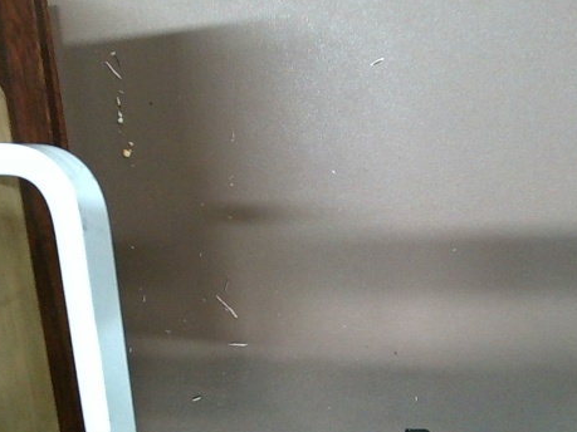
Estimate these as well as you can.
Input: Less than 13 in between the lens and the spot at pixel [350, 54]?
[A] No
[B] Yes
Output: B
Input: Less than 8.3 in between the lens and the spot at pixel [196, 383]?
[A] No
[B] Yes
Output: A
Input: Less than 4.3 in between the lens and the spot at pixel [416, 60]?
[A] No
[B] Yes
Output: A
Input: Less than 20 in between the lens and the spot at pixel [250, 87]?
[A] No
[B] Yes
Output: B
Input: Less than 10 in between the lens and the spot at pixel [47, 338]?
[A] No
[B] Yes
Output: B
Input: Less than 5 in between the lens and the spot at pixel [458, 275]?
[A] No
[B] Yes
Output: A
